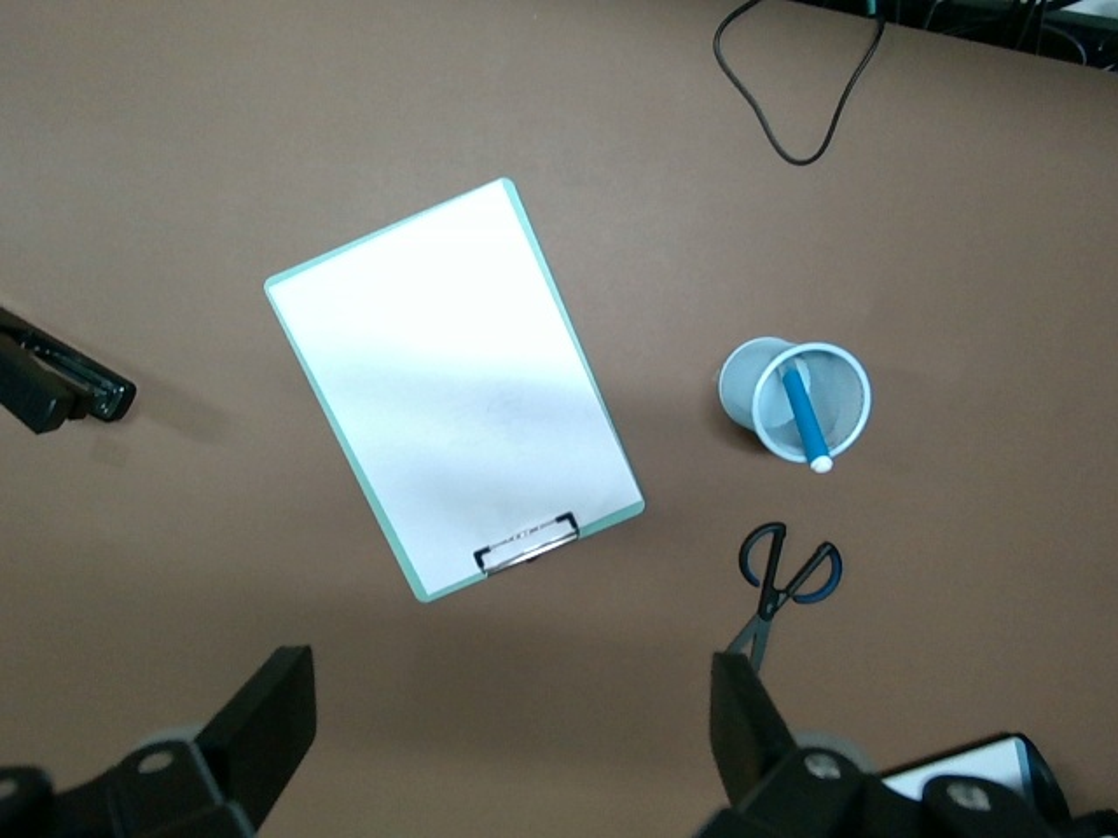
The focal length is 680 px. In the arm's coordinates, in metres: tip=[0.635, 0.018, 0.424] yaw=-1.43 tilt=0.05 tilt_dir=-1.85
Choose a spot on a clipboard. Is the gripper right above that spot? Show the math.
Clipboard: pixel (465, 383)
Going straight down, the gripper lands at: (522, 424)
Offset right in the image ≈ -0.047 m
Offset up in the image ≈ 0.036 m
Image right, in the arm's axes = (cos(yaw), sin(yaw)) = (cos(-1.43), sin(-1.43)) = (0.140, -0.990)
Image up, in the arm's axes = (-sin(yaw), cos(yaw)) = (0.990, 0.140)
Move = offset right × image right + offset up × image up = -0.047 × (0.140, -0.990) + 0.036 × (0.990, 0.140) = (0.029, 0.052) m
New position = tip + move = (0.635, 0.018) + (0.029, 0.052) = (0.664, 0.070) m
Distance to move = √(0.029² + 0.052²) = 0.060 m
Lined up (within 0.02 m)? 0.060 ≥ 0.02, so no
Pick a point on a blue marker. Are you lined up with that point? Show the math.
Blue marker: pixel (806, 418)
Going straight down, the gripper lands at: (522, 424)
Offset right in the image ≈ 0.215 m
Offset up in the image ≈ 0.012 m
Image right, in the arm's axes = (cos(yaw), sin(yaw)) = (cos(-1.43), sin(-1.43)) = (0.140, -0.990)
Image up, in the arm's axes = (-sin(yaw), cos(yaw)) = (0.990, 0.140)
Move = offset right × image right + offset up × image up = 0.215 × (0.140, -0.990) + 0.012 × (0.990, 0.140) = (0.042, -0.211) m
New position = tip + move = (0.635, 0.018) + (0.042, -0.211) = (0.677, -0.193) m
Distance to move = √(0.042² + (-0.211)²) = 0.215 m
Lined up (within 0.02 m)? 0.215 ≥ 0.02, so no
